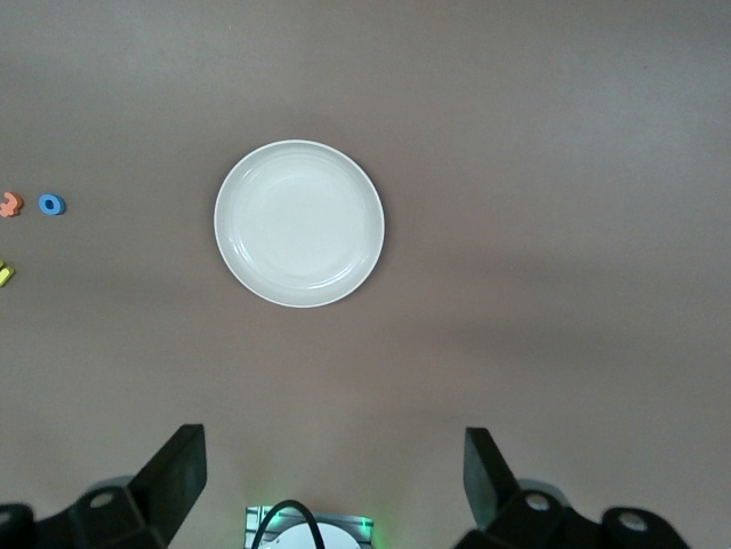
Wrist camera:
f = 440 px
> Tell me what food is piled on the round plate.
There is no food on the plate; it is empty.
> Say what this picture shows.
It shows a view from above of an empty white plate and a few small colourful pieces on a grey-brown surface, with black gripper parts at the bottom.
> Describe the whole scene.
A round white plate sits on a plain grey-brown surface, with small orange, blue and yellow pieces near the left edge. Two dark gripper fingers reach in from the bottom corners, and between them at the bottom edge is a device with a curved black cable and a greenish glow.
> Check: the beige plate at pixel (298,222) nearer than 48 inches to camera? True or false?
true
> What's the length of the vector from the beige plate at pixel (298,222) to point (142,345)? [inches]
around 10.9 inches
